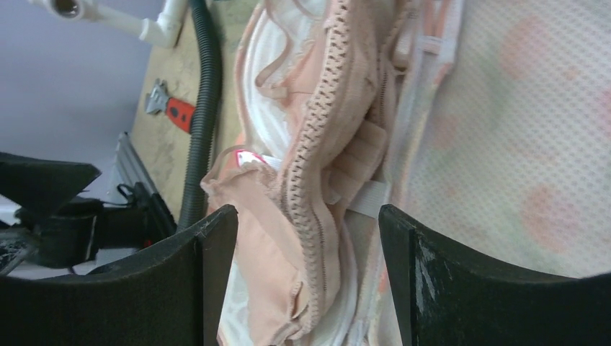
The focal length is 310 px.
[request] Is the red-handled wrench at pixel x=179, y=109 most distant from the right or left edge of the photo?
(a) left (b) right
[reply] (b) right
[request] Taking the gripper as zero, is the black hose at pixel x=194, y=207's sideways error toward the camera's right or left?
(a) left (b) right
[reply] (a) left
